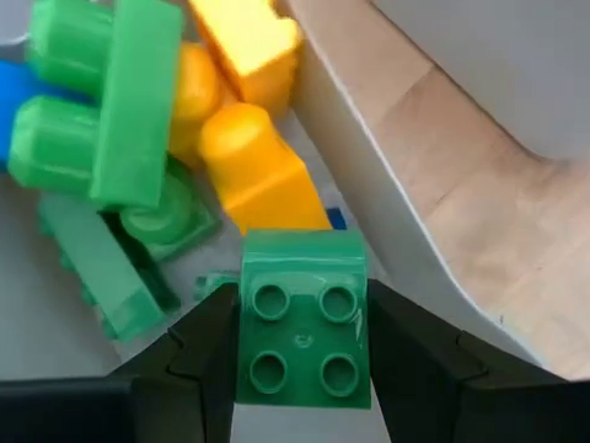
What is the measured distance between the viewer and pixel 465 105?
19.0 centimetres

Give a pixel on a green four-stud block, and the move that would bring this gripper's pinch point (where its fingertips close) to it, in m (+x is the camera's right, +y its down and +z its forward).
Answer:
(304, 323), offset (0.001, 0.003, -0.018)

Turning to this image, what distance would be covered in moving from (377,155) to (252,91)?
0.153ft

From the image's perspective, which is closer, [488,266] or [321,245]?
[321,245]

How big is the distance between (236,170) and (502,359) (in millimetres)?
91

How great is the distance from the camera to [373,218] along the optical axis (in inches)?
6.31

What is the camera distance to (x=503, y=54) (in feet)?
0.506

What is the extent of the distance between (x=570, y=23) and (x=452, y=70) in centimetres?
6.2

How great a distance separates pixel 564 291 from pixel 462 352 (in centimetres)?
14.9

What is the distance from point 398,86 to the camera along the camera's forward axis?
0.190 meters

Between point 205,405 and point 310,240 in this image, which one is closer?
point 205,405

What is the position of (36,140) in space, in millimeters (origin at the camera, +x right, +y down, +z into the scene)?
(-68, -21, 99)

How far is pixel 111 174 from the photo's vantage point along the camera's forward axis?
0.106 metres

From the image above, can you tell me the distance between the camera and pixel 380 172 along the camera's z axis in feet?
0.434

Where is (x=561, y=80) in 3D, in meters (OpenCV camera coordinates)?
(0.090, -0.048, 0.143)

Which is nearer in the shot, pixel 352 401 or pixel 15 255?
pixel 352 401

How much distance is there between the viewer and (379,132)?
0.187m

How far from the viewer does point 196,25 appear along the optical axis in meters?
0.133
